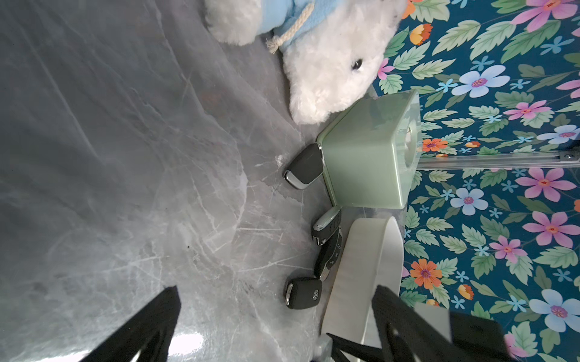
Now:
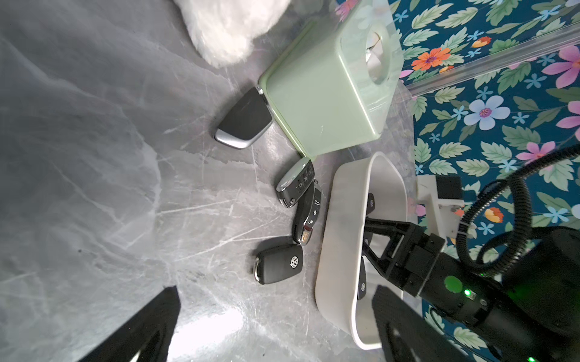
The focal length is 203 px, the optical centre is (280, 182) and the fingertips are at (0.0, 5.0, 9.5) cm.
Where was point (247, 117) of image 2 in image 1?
[309, 166]
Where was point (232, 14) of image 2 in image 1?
[328, 97]
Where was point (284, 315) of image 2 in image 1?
[295, 342]
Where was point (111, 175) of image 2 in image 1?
[219, 191]
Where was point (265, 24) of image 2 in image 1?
[344, 107]
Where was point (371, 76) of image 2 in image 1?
[405, 160]
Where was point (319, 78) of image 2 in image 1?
[370, 154]
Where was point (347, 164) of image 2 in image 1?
[362, 219]
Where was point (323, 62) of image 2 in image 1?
[378, 144]
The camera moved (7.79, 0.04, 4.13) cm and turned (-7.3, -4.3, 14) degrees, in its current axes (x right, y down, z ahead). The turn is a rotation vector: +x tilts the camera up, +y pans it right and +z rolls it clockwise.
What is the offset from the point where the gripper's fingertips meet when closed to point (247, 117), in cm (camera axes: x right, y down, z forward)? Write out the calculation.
Match in image 1: (309, 166)
Lens distortion: small
Without the rotation = (309, 166) rotated by (7.3, 4.3, -14) degrees = (317, 131)
Disparity in x = 317 − 247 = 70 px
Pixels from centre = 317 − 280 = 37 px
Depth = (focal length × move right − pixels from centre × move ahead) / disparity = (203 × 7.79 − 37 × 4.13) / 70 = (1581.37 − 152.81) / 70 = 1428.56 / 70 = 20.4 cm
Right of the camera ≈ -3.3 cm
Down from the camera ≈ -6.1 cm
Offset = (right, down, depth) − fingertips = (-3.3, -6.1, 20.4) − (0.0, 5.0, 9.5) = (-3.3, -11.1, 10.9) cm
Would the fingertips close on that exact spot? no
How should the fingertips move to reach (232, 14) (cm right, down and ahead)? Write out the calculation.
Match in image 1: (328, 97)
Lens distortion: small
Without the rotation = (328, 97) rotated by (7.3, 4.3, -14) degrees = (321, 51)
Disparity in x = 321 − 232 = 89 px
Pixels from centre = 321 − 280 = 41 px
Depth = (focal length × move right − pixels from centre × move ahead) / disparity = (203 × 7.79 − 41 × 4.13) / 89 = (1581.37 − 169.33) / 89 = 1412.04 / 89 = 15.9 cm
Right of the camera ≈ -3.7 cm
Down from the camera ≈ -12.4 cm
Offset = (right, down, depth) − fingertips = (-3.7, -12.4, 15.9) − (0.0, 5.0, 9.5) = (-3.7, -17.4, 6.4) cm
Would the fingertips close on that exact spot? no
